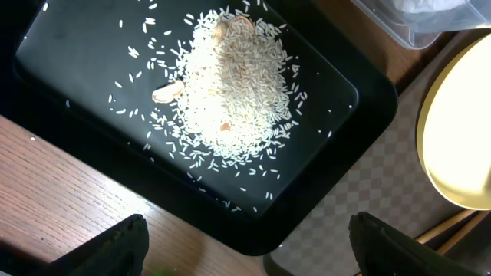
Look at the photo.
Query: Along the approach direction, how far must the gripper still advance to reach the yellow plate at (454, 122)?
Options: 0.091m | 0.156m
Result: 0.156m
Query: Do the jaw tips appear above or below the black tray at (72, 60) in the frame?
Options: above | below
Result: below
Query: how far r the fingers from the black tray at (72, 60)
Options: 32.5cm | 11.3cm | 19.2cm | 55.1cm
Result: 19.2cm
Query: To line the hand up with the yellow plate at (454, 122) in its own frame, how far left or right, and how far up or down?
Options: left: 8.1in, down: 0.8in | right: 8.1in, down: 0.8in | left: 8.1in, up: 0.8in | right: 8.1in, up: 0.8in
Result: right: 8.1in, down: 0.8in
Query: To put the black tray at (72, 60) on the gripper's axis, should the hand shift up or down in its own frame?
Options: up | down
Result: up
